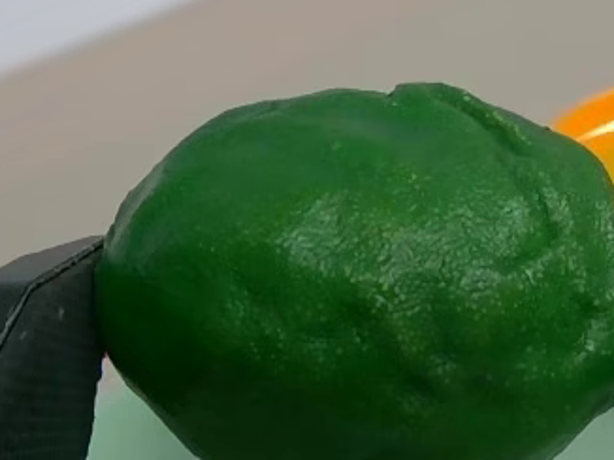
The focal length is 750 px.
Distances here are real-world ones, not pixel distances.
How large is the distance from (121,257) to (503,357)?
45 mm

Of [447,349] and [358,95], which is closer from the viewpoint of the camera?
[447,349]

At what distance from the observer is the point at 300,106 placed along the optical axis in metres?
0.094

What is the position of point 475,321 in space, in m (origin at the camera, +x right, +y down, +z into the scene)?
(0.017, 0.009, 0.076)

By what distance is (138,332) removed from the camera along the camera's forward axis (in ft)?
0.280

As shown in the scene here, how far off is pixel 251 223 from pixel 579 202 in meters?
0.039

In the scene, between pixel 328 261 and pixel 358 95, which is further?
pixel 358 95

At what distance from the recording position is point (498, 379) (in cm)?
7.7

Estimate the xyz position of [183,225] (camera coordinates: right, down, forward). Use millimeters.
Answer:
(-14, -1, 83)

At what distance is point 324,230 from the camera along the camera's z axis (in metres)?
0.076

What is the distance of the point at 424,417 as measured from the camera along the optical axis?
7.6cm

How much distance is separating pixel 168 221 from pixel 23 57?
522mm

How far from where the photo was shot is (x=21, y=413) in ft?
0.236

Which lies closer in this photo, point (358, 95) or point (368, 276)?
point (368, 276)

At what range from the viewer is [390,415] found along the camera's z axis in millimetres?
76

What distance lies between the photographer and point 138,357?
87mm

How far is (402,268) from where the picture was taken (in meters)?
0.075

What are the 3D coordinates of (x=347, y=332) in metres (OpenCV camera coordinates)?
(0.004, 0.010, 0.074)
